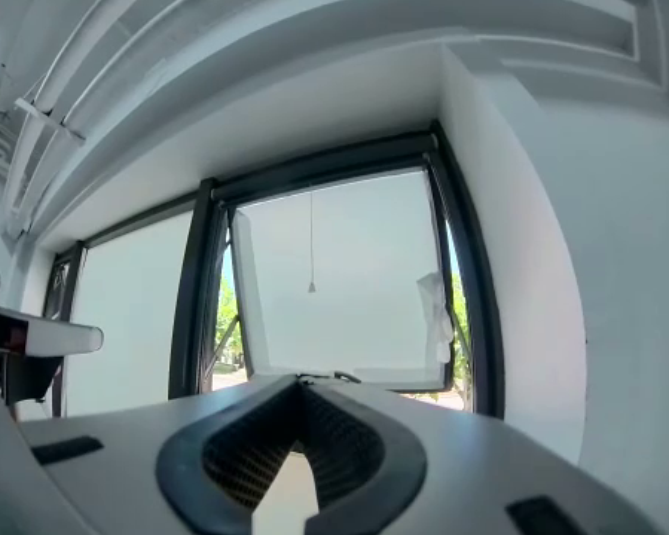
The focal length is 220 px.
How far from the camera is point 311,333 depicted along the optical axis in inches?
33.61

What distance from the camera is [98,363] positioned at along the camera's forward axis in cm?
102.7

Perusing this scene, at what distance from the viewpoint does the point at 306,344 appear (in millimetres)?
858

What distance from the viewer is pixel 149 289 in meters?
0.94

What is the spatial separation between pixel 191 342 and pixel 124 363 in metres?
0.88

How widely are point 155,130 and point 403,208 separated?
3.032ft

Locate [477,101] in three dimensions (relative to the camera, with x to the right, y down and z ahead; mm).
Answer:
(313, -338, 375)

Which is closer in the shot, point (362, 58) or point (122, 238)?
point (362, 58)

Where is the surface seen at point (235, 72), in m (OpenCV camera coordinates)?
(-0.250, -0.539, 0.453)

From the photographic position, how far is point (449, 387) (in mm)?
721

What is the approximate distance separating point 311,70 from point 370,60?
0.16 m

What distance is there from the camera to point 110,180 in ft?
2.26

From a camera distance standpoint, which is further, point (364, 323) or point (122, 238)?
point (122, 238)

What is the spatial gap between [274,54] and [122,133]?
0.70m

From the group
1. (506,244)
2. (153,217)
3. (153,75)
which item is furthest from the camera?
(153,217)

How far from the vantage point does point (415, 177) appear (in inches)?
30.29

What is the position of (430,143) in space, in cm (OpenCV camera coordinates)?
(30.9, -38.1, 63.6)

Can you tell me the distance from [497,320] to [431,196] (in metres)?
0.44

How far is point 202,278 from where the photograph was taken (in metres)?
0.73

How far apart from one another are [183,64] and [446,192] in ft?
3.10

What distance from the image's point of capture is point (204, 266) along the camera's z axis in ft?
2.43

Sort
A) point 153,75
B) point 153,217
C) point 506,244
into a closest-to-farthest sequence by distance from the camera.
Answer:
1. point 506,244
2. point 153,75
3. point 153,217

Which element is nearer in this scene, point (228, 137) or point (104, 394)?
point (228, 137)
